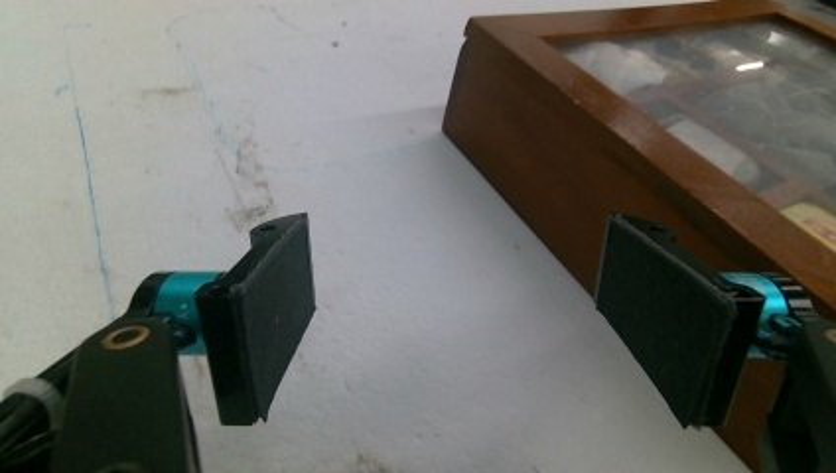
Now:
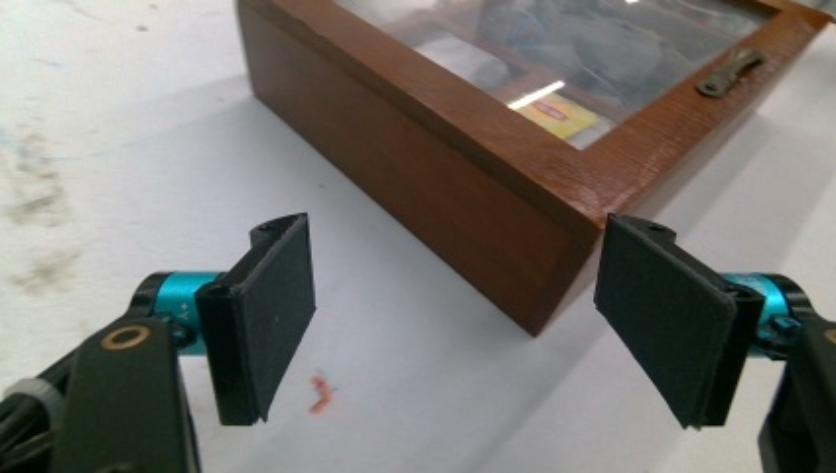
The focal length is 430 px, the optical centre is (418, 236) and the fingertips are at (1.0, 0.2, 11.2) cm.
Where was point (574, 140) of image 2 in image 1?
out of view
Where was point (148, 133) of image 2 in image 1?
[345, 154]
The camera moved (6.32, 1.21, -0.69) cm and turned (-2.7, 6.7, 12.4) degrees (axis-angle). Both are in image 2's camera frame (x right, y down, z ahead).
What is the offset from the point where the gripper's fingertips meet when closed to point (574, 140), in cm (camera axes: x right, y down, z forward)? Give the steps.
Match in image 1: out of view, so can't triangulate
Depth by eye ≈ 14.5 cm
Right of the camera = (x - centre x) × depth / focal length = (574 - 418) × 14.5 / 430 = 5.3 cm
Down from the camera = (y - centre y) × depth / focal length = (140 - 236) × 14.5 / 430 = -3.2 cm
Offset = (right, down, depth) - fingertips = (5.3, -3.2, 14.5) - (1.0, 0.2, 11.2) = (4.3, -3.4, 3.3) cm
Would closing now pinch that exact spot? no
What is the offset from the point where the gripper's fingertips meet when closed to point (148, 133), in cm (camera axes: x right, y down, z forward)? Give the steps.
Match in image 1: (345, 154)
Lens distortion: small
With the camera's turn undone = (345, 154) rotated by (2.7, -6.7, -12.4) degrees = (272, 154)
Shift in x = 272 - 148 = 124 px
Pixels from centre = 272 - 418 = -146 px
Depth = (focal length × move right - pixels from centre × move ahead) / shift = (430 × 6.32 - (-146) × (-0.69)) / 124 = (2717.6 - 100.74) / 124 = 2616.86 / 124 = 21.1 cm
Right of the camera ≈ -13.4 cm
Down from the camera ≈ -5.1 cm
Offset = (right, down, depth) - fingertips = (-13.4, -5.1, 21.1) - (1.0, 0.2, 11.2) = (-14.4, -5.3, 9.9) cm
Would closing now pinch that exact spot? no
